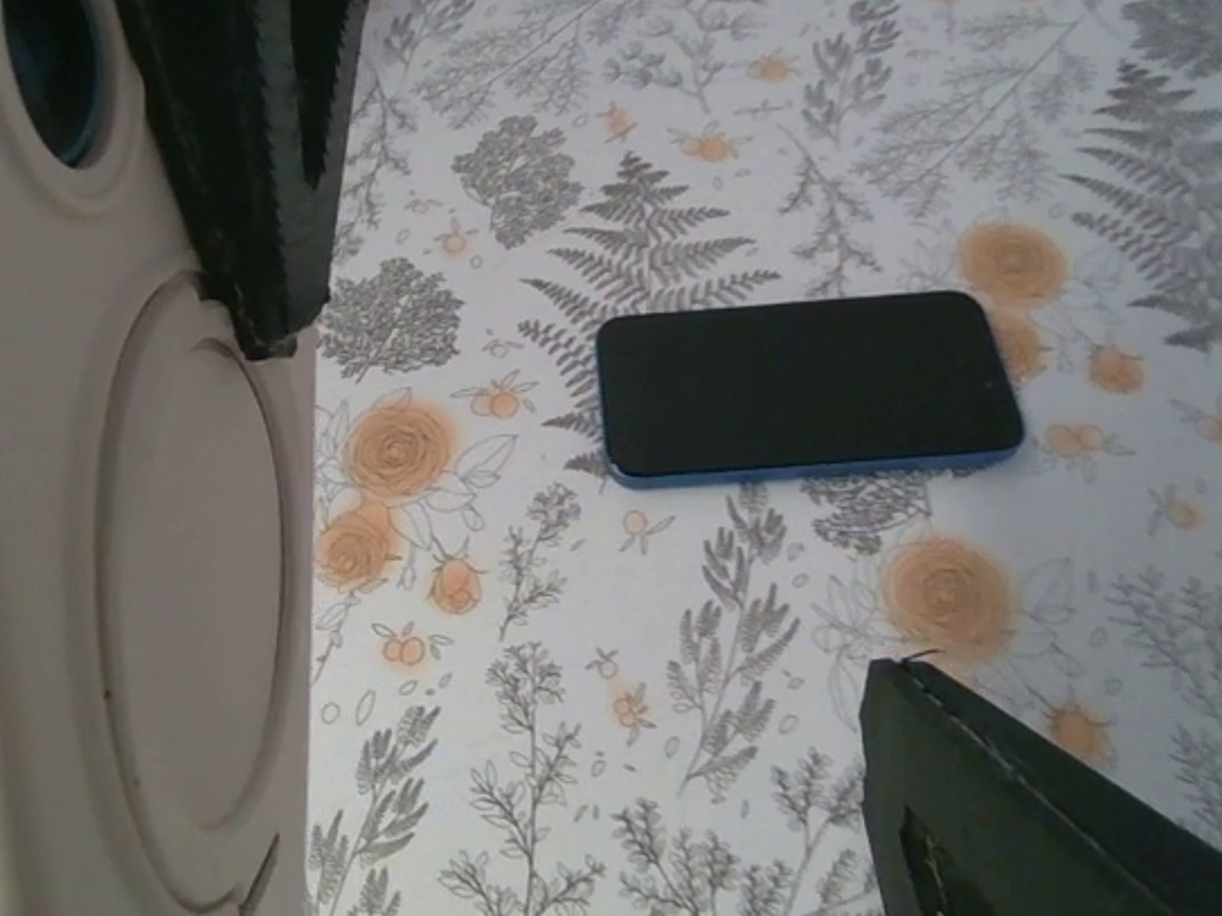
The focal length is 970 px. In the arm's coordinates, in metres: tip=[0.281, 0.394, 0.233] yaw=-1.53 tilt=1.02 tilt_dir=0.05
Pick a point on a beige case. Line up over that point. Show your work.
Beige case: pixel (32, 448)
Where the gripper would land: (561, 910)
Gap right in the picture ≈ -0.029 m
Gap up in the picture ≈ 0.004 m
Picture right, in the arm's axes = (cos(yaw), sin(yaw)) = (cos(-1.53), sin(-1.53)) = (0.041, -0.999)
Picture up, in the arm's axes = (-sin(yaw), cos(yaw)) = (0.999, 0.041)
Move = gap right * picture right + gap up * picture up = -0.029 * (0.041, -0.999) + 0.004 * (0.999, 0.041) = (0.003, 0.029) m
New position = tip + move = (0.281, 0.394) + (0.003, 0.029) = (0.284, 0.423) m
Distance to move = sqrt(0.003^2 + 0.029^2) = 0.029 m
Lined up to begin with (within 0.02 m)? 0.029 >= 0.02, so no
